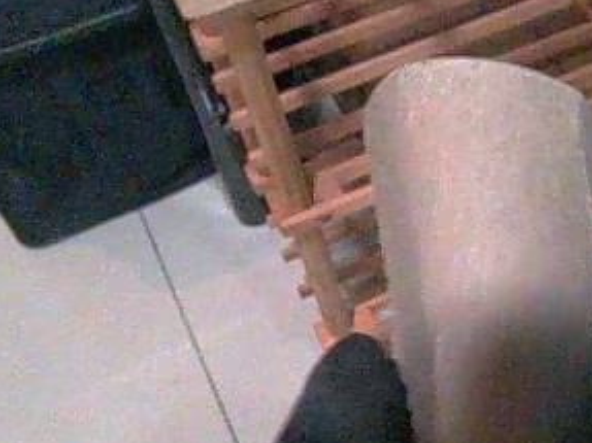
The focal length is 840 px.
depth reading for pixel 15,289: 874 mm
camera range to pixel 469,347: 79 mm
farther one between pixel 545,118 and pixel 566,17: pixel 566,17
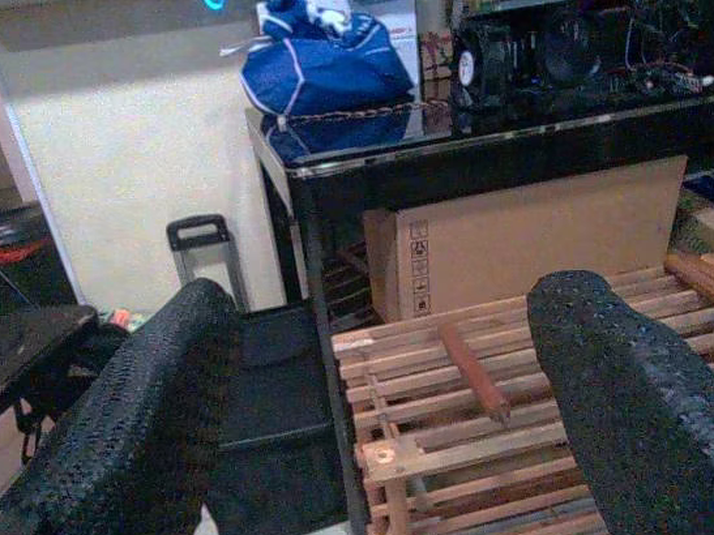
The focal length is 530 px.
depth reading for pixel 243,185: 1192 mm
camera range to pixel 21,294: 1033 mm
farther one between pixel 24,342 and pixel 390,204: pixel 24,342
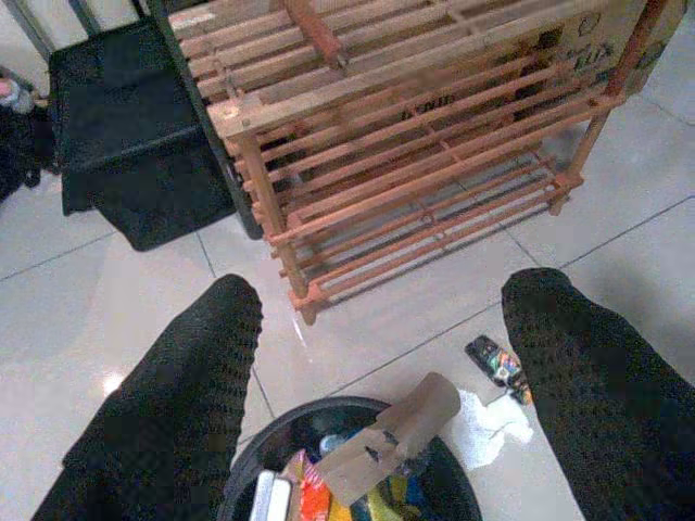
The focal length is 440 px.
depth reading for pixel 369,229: 826 mm
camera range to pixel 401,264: 721 mm
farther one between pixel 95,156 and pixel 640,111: pixel 640,111
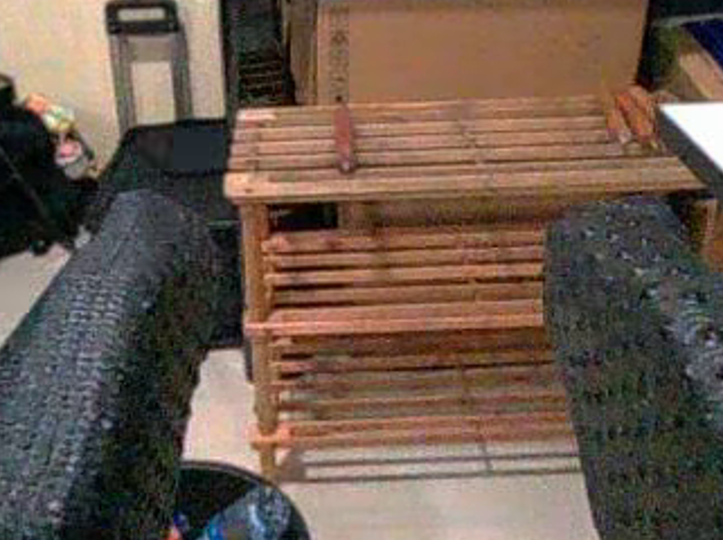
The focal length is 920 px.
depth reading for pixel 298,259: 1134 mm
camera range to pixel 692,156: 517 mm
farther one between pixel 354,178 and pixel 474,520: pixel 474,520
